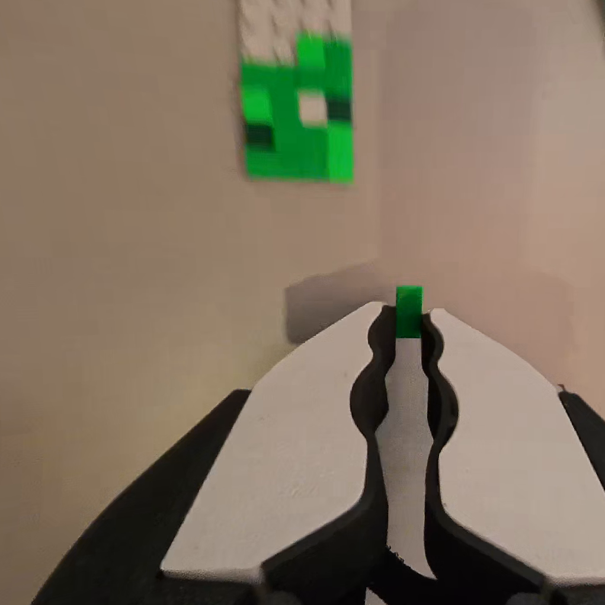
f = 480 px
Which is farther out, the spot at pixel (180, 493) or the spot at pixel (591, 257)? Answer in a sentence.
The farther one is the spot at pixel (591, 257).

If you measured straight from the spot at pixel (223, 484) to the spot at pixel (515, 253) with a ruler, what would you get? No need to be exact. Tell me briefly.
Close to 13cm.

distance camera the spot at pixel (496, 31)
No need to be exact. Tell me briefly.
Somewhere near 15cm.

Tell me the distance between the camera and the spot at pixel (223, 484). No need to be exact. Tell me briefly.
8cm from the camera.

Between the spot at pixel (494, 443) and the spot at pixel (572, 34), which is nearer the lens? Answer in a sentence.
It's the spot at pixel (494, 443).

